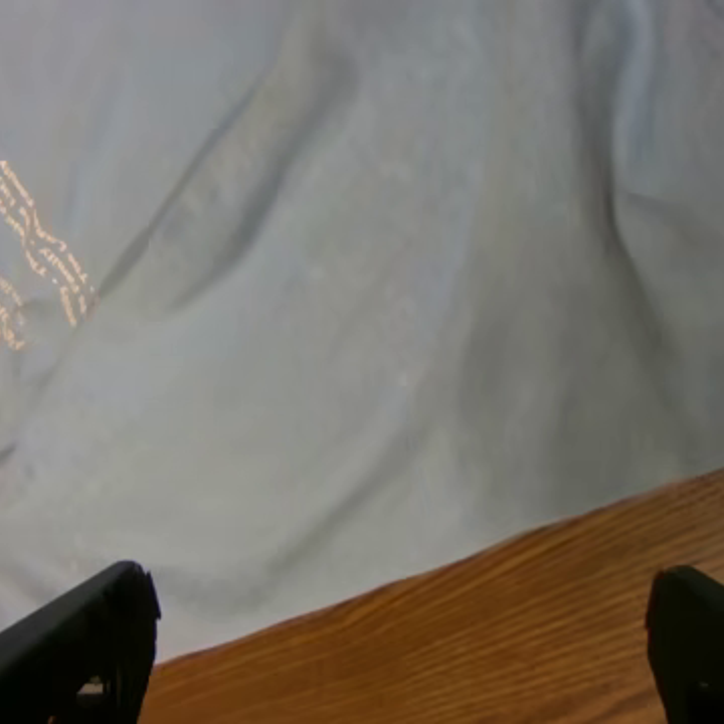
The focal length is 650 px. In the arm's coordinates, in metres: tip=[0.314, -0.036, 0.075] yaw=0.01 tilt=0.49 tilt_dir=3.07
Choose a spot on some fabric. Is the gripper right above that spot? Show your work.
Fabric: at (306, 284)
Where the gripper would land: (560, 387)
Gap right in the image ≈ -0.078 m
Gap up in the image ≈ 0.016 m
Image right, in the arm's axes = (cos(yaw), sin(yaw)) = (cos(0.01), sin(0.01)) = (1.000, 0.010)
Image up, in the arm's axes = (-sin(yaw), cos(yaw)) = (-0.010, 1.000)
Move = gap right × image right + gap up × image up = -0.078 × (1.000, 0.010) + 0.016 × (-0.010, 1.000) = (-0.078, 0.015) m
Target = tip + move = (0.314, -0.036) + (-0.078, 0.015) = (0.236, -0.021) m
Length of the move = √((-0.078)² + 0.015²) = 0.079 m
Lined up (within 0.02 m)? 0.079 ≥ 0.02, so no
